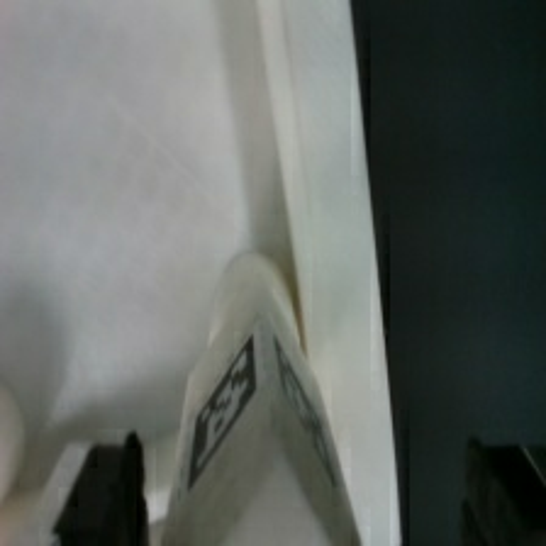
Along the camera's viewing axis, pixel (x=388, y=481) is 14.6 cm out.
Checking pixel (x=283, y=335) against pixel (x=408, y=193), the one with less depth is pixel (x=283, y=335).
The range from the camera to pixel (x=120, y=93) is 14.3 cm.
